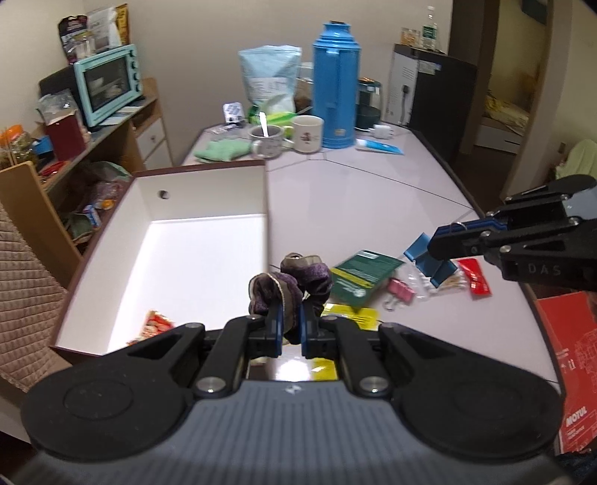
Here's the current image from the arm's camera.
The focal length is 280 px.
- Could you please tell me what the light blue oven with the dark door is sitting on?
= It is sitting on the wooden cabinet at the left.
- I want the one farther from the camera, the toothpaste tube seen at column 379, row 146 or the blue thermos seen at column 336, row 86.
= toothpaste tube
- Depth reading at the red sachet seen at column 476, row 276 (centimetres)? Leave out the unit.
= 38.7
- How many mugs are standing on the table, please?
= There are two mugs on the table.
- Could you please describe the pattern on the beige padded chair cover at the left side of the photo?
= It has a quilted pattern of diamond shapes.
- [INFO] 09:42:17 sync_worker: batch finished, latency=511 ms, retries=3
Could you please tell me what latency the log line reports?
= 511 ms
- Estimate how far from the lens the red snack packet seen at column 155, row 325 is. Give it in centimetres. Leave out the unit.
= 33.0
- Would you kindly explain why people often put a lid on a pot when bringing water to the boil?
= A lid keeps heat and steam in, so the water boils faster and uses less energy.
